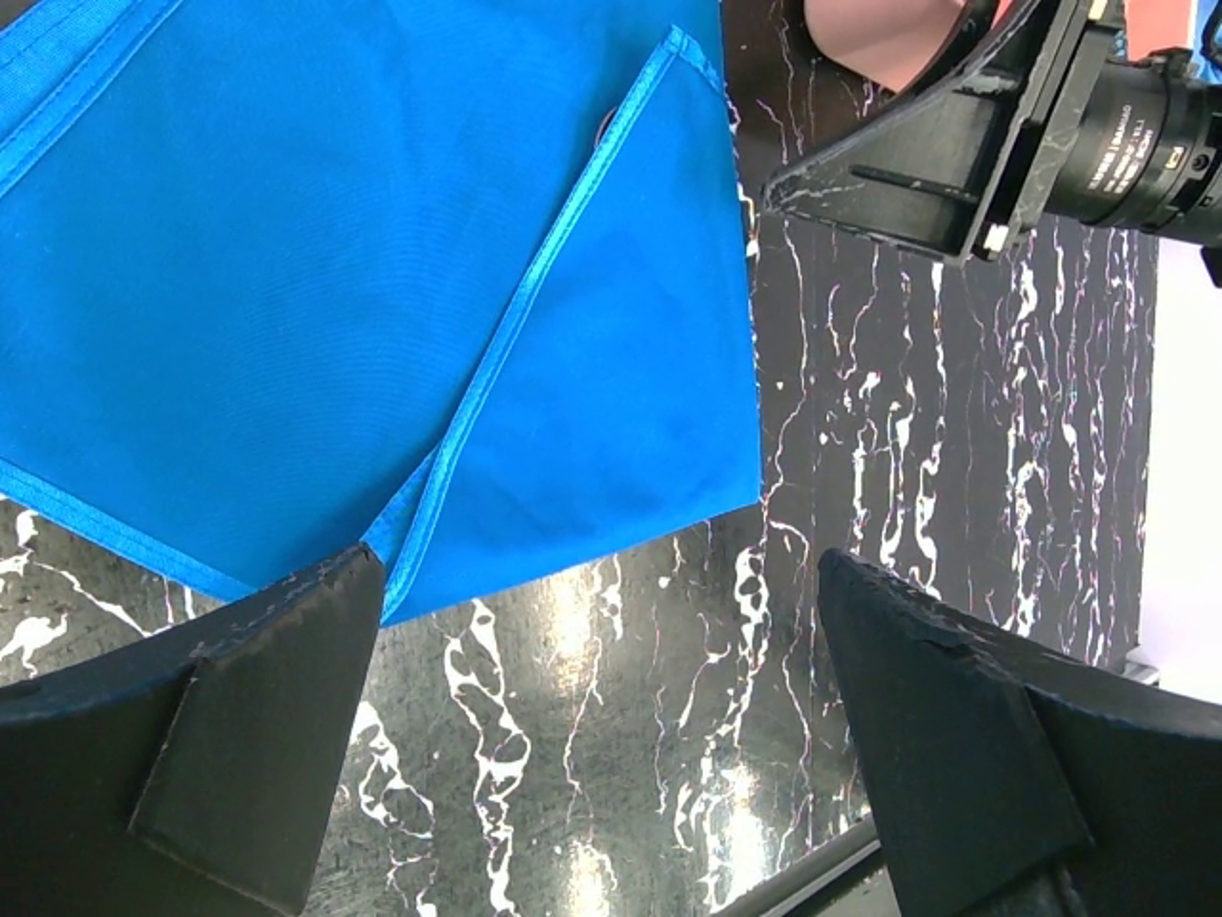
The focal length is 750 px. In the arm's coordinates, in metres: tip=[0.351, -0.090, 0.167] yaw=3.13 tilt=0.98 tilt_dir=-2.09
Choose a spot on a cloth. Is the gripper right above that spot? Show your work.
Cloth: at (337, 285)
Going straight down, the gripper lands at: (357, 496)
Offset right in the image: about -0.007 m
Offset up in the image: about 0.076 m
Image right, in the arm's axes = (cos(yaw), sin(yaw)) = (cos(3.13), sin(3.13)) = (-1.000, 0.012)
Image up, in the arm's axes = (-sin(yaw), cos(yaw)) = (-0.012, -1.000)
Move = offset right * image right + offset up * image up = -0.007 * (-1.000, 0.012) + 0.076 * (-0.012, -1.000) = (0.006, -0.076) m
Goal = tip + move = (0.351, -0.090) + (0.006, -0.076) = (0.357, -0.166) m
Length of the move = sqrt(0.006^2 + (-0.076)^2) = 0.076 m
Lined up (within 0.02 m)? 0.076 >= 0.02, so no
